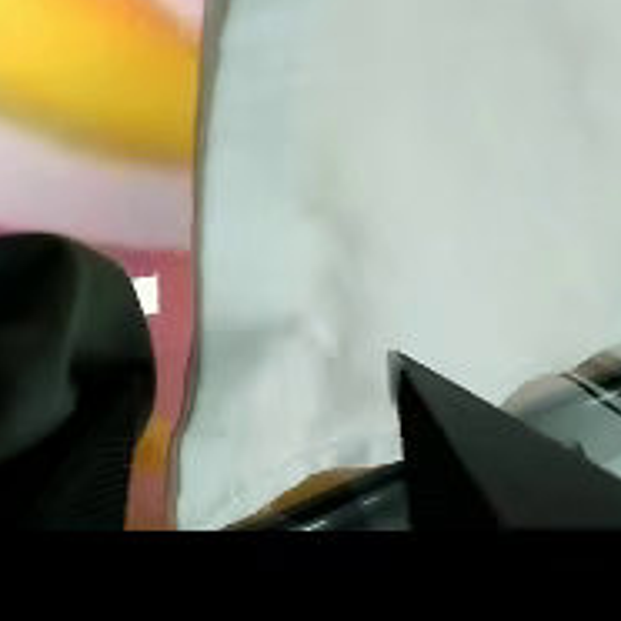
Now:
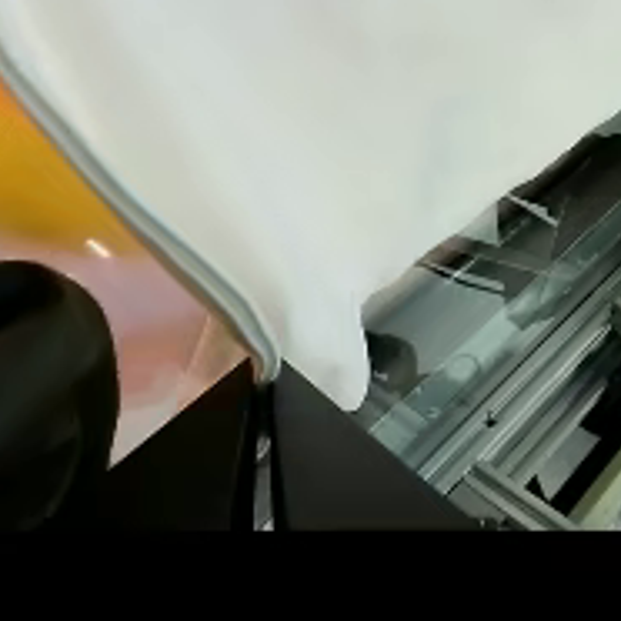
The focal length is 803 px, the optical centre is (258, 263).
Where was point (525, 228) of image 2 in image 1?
out of view
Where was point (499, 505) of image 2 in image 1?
out of view
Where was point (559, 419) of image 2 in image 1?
out of view
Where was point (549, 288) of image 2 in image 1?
out of view
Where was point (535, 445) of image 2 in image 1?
out of view
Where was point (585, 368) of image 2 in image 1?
out of view
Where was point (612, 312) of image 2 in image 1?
out of view
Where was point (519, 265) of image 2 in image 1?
out of view
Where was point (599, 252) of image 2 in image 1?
out of view
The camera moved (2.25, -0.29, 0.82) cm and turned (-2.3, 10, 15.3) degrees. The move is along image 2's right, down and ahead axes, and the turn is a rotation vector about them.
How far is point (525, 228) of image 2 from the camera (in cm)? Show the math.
Match in image 1: out of view, so can't triangulate
Depth ≈ 42.0 cm
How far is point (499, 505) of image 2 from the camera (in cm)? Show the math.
Match in image 1: out of view, so can't triangulate
Depth ≈ 43.1 cm
